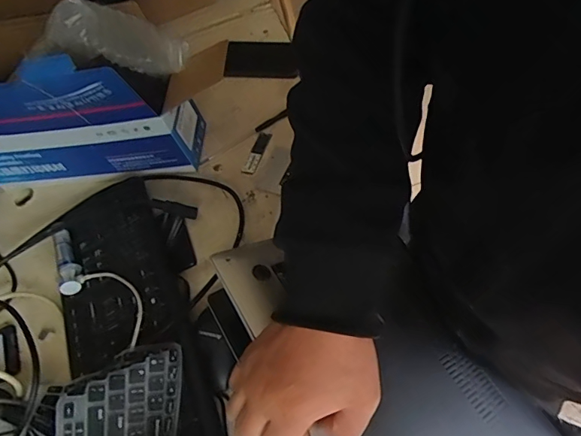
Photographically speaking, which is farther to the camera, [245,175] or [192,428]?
[245,175]

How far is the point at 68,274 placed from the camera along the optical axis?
0.547 m

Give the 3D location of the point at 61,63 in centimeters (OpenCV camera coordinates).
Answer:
(-23.0, -15.6, 45.8)

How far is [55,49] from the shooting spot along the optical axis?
1.597 feet

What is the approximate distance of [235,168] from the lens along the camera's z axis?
64.4 cm

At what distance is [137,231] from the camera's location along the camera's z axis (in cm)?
57.0

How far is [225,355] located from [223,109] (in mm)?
381

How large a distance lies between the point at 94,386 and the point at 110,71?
12.33 inches

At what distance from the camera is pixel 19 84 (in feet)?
1.553

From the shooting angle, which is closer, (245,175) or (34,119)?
(34,119)

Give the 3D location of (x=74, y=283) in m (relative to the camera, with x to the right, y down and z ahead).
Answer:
(-0.255, 0.077, 0.536)

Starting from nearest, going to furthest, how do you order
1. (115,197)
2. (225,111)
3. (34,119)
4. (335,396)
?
(335,396), (34,119), (115,197), (225,111)

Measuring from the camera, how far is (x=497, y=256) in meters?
0.264

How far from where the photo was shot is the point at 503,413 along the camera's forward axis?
38.3 centimetres

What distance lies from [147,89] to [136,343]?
314mm

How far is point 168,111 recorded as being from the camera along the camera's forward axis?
0.554 metres

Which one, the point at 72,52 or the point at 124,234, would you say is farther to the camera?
the point at 124,234

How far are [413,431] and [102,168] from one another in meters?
0.528

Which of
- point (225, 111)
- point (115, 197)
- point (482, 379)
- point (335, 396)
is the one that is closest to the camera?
point (335, 396)

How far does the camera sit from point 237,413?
0.314 m

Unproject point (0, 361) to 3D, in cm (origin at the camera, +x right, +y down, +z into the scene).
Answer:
(-34.0, 17.0, 54.0)

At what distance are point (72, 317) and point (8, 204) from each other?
9.58 inches

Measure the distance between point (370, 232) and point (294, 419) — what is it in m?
0.133
